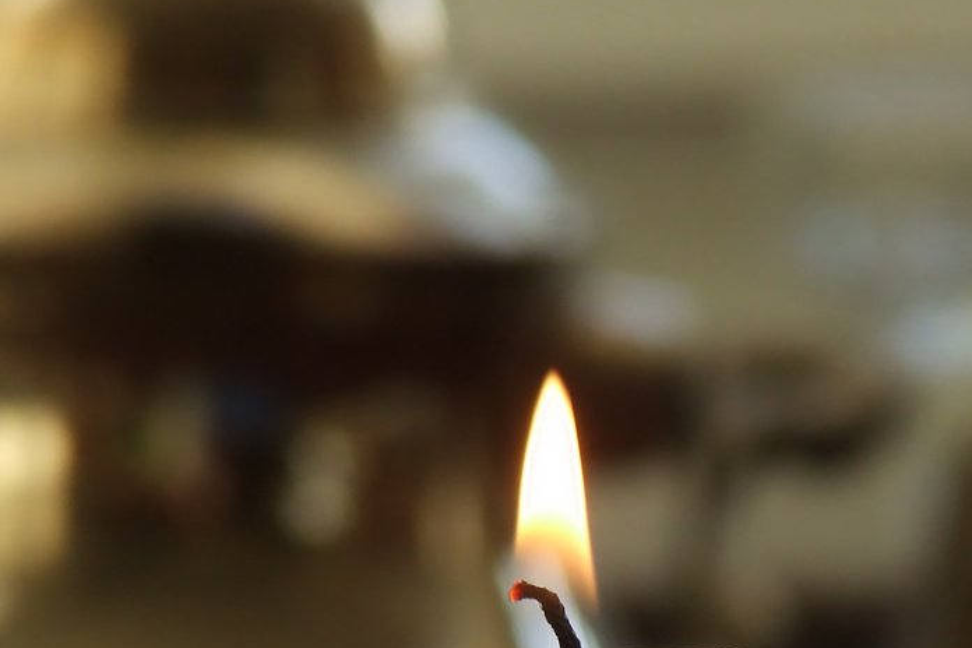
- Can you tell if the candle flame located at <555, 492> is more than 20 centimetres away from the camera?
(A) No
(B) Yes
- (B) Yes
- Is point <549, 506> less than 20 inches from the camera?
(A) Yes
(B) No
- (A) Yes
